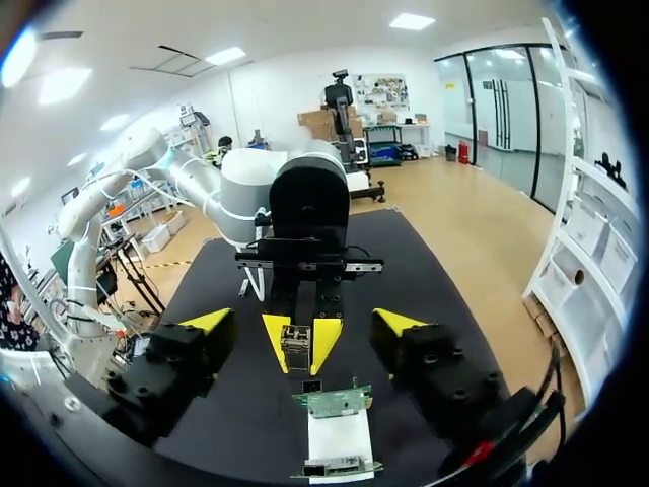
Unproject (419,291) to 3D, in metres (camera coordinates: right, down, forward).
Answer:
(0.217, 0.110, 0.376)

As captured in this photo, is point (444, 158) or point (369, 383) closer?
point (369, 383)

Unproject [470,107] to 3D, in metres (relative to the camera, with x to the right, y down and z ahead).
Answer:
(3.066, -2.479, 2.667)

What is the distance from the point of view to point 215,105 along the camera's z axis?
10.365 ft

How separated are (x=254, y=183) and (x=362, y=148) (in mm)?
3198

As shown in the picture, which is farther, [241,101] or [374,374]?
[241,101]

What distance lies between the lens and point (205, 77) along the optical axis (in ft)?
9.300

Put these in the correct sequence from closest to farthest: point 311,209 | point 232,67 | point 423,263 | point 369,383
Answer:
1. point 311,209
2. point 369,383
3. point 423,263
4. point 232,67

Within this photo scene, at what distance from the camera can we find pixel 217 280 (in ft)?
1.711

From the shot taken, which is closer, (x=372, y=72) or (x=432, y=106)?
(x=372, y=72)

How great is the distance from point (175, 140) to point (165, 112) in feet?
3.182

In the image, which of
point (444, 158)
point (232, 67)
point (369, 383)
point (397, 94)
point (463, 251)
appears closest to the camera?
point (369, 383)

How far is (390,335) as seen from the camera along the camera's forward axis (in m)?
0.082

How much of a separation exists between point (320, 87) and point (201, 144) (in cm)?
241.5

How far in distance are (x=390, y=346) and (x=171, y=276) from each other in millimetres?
2415

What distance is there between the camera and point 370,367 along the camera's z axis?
274 mm

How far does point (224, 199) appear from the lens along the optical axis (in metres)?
0.341

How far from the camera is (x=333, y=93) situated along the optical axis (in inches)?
73.63

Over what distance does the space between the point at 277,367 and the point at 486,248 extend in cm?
190.6

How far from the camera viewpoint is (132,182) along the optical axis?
2.380 metres

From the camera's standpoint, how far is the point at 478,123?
8.890ft

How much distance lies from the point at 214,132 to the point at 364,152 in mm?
2765

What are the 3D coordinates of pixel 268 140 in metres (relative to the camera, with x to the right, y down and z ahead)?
(-0.755, -1.725, 3.545)
